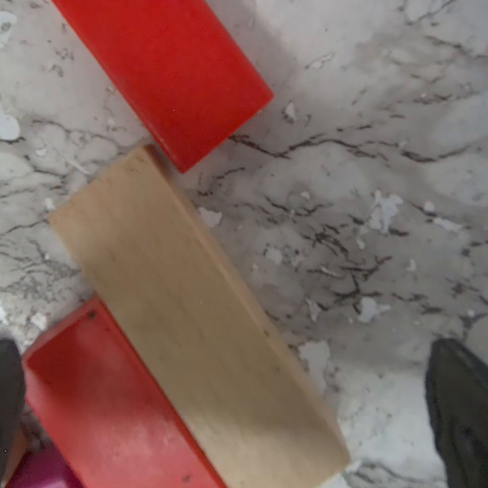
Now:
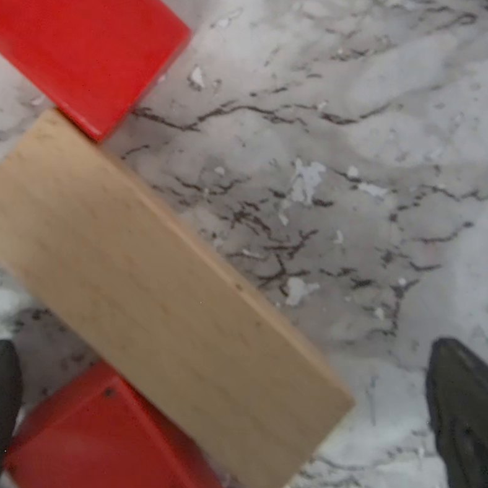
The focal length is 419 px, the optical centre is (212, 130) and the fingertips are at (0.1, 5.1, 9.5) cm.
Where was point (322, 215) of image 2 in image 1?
[397, 244]
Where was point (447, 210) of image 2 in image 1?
out of view
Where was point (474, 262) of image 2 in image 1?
out of view
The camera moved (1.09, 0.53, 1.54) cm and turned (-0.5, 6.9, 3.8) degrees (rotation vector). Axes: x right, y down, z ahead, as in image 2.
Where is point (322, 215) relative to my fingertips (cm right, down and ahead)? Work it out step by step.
In image 1: (397, 244)
Lens distortion: small
Corrected for the turn = (397, 244) rotated by (0.5, -6.9, -3.8) degrees = (346, 225)
Shift in x = 346 - 322 = 24 px
Pixels from centre = 346 - 212 = 134 px
Depth = (focal length · move right - pixels from centre · move ahead) / shift = (419 · 1.09 - 134 · 1.54) / 24 = (456.71 - 206.36) / 24 = 250.35 / 24 = 10.4 cm
Right of the camera = (x - centre x) · depth / focal length = (322 - 212) · 10.4 / 419 = 2.7 cm
Down from the camera = (y - centre y) · depth / focal length = (215 - 130) · 10.4 / 419 = 2.1 cm
From the fingertips = (right, down, depth) - fingertips = (2.7, 2.1, 10.4) - (0.1, 5.1, 9.5) = (2.6, -3.0, 0.9) cm
Between the fingers? no
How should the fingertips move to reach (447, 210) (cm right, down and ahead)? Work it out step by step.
In image 1: out of view, so can't triangulate
Estimated depth ≈ 10.8 cm
Right of the camera ≈ 6.1 cm
Down from the camera ≈ 1.9 cm
From the fingertips = (right, down, depth) - fingertips = (6.1, 1.9, 10.8) - (0.1, 5.1, 9.5) = (6.0, -3.2, 1.3) cm
Between the fingers? no
